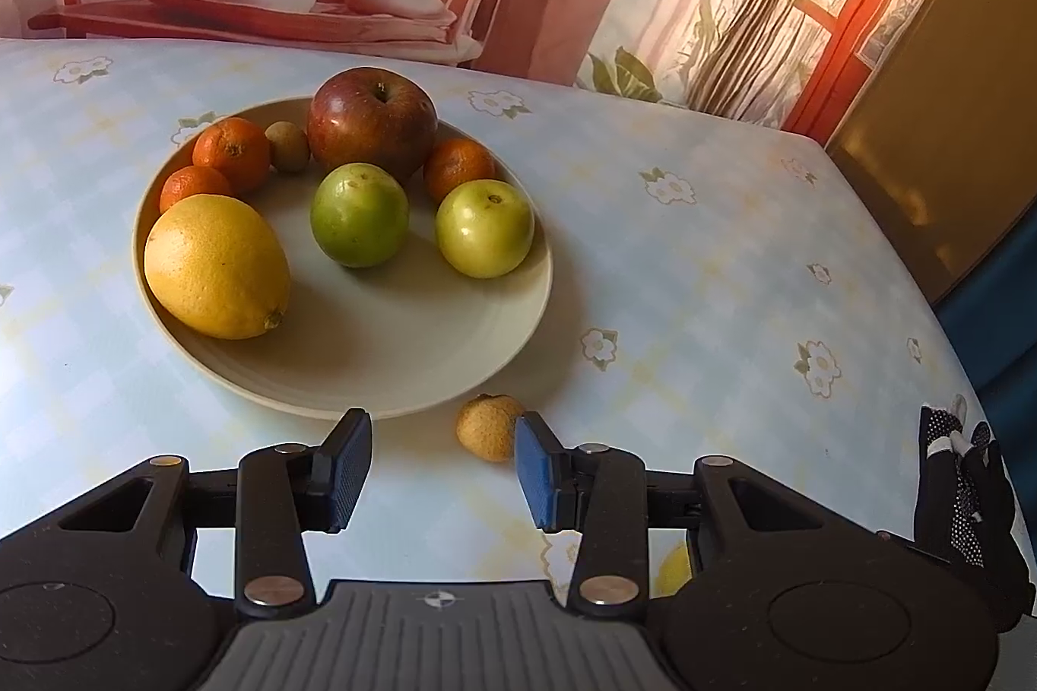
Is the small brown fruit at pixel x=488, y=417 or the red apple at pixel x=369, y=115 the nearer one?
1: the small brown fruit
2: the red apple
Answer: 1
Does a 84 mm opening suffice to grasp the green apple at pixel x=483, y=222 across its width?
1: No
2: Yes
Answer: 2
